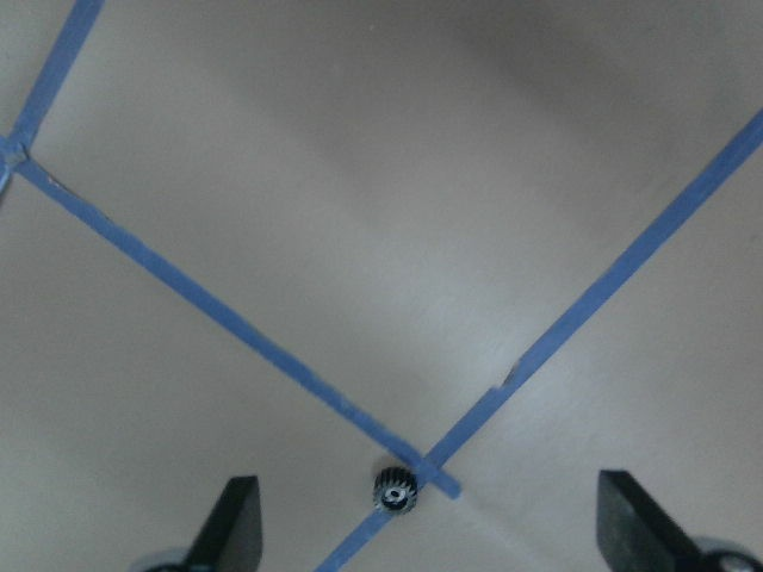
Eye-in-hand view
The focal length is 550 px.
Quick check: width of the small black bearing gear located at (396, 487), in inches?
roughly 0.9 in
